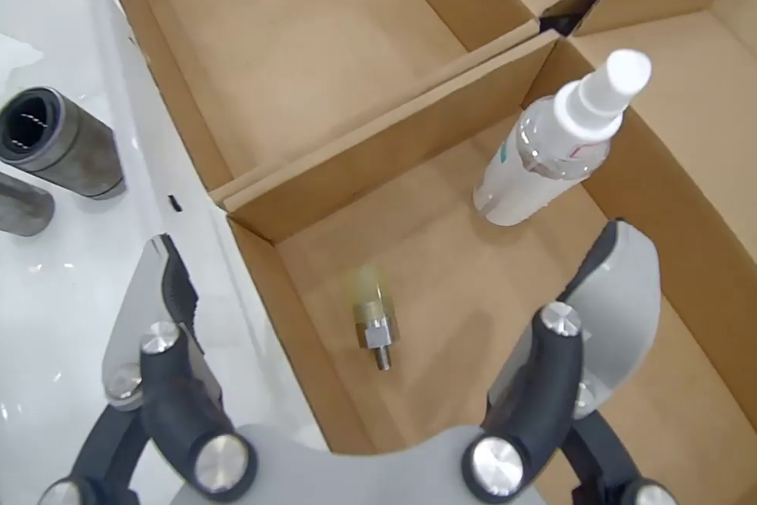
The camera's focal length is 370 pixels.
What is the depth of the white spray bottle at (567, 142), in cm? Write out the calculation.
Physical size ≈ 3.9 cm
Edges: (538, 98), (590, 175)
Apparent size = sqrt((590 - 538)^2 + (175 - 98)^2) = 93 px
Depth = focal length * physical size / apparent size = 370 * 3.9 / 93 = 15.5 cm
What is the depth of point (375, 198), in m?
0.249
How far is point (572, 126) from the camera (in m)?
0.133
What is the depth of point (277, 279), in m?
0.212
